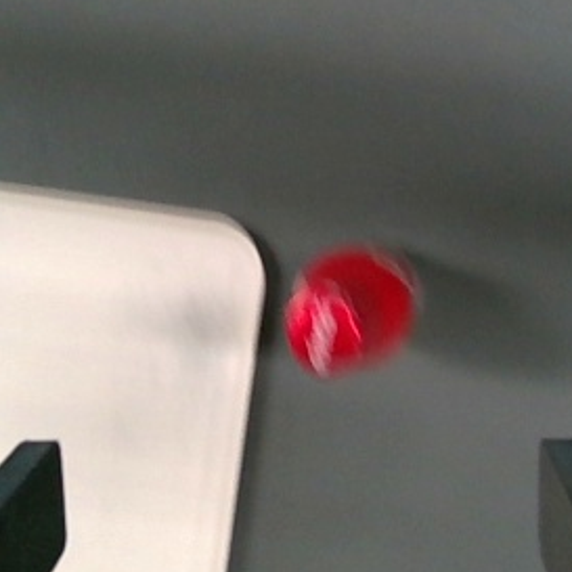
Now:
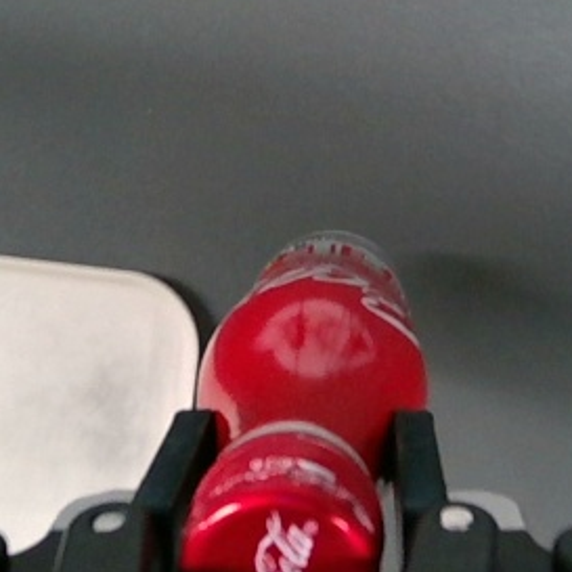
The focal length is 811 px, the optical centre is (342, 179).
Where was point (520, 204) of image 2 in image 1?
[518, 172]
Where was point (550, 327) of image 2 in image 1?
[541, 270]
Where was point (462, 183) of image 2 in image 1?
[472, 155]
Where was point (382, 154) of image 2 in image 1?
[409, 131]
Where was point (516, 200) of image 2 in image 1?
[515, 169]
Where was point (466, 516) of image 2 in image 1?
on the gripper
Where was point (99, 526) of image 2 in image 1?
on the gripper
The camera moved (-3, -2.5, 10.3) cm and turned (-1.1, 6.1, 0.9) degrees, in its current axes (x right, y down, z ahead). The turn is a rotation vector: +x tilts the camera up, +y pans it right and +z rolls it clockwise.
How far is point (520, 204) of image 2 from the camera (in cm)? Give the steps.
Match in image 1: (518, 172)
Lens distortion: small
Without the rotation = (518, 172) rotated by (1.1, -6.1, -0.9) degrees = (429, 155)
Disparity in x = 429 - 520 = -91 px
Pixels from centre = 429 - 342 = 87 px
Depth = (focal length × move right - pixels from centre × move ahead) / disparity = (811 × (-3) - 87 × 10.3) / (-91) = (-2433 - 896.1) / (-91) = -3329.1 / (-91) = 36.6 cm
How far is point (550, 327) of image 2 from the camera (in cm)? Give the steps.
Match in image 1: (541, 270)
Lens distortion: small
Without the rotation = (541, 270) rotated by (1.1, -6.1, -0.9) degrees = (452, 250)
Disparity in x = 452 - 550 = -98 px
Pixels from centre = 452 - 342 = 110 px
Depth = (focal length × move right - pixels from centre × move ahead) / disparity = (811 × (-3) - 110 × 10.3) / (-98) = (-2433 - 1133) / (-98) = -3566 / (-98) = 36.4 cm
